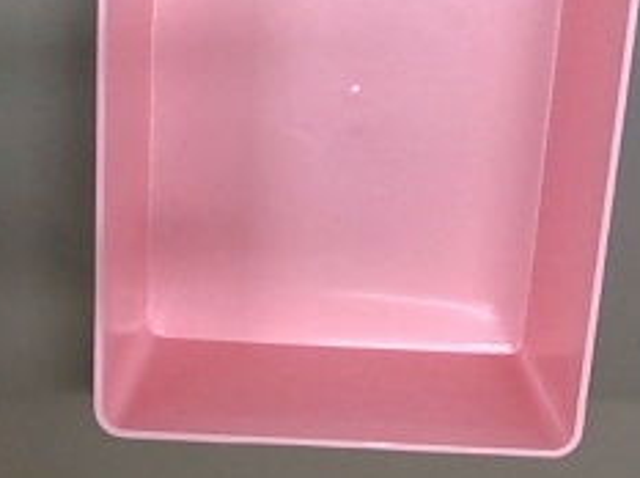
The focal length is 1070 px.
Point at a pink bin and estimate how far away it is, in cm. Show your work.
Position in the image: (605, 133)
Endpoints: (98, 90), (622, 125)
Size in the image = √((622 − 98)² + (125 − 90)²) = 525 px
Physical size ≈ 24.4 cm
Depth = focal length × physical size ÷ size in the image = 1070 × 24.4 ÷ 525 = 49.7 cm
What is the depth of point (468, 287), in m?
0.610
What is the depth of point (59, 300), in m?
0.611
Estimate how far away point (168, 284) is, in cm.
61.1
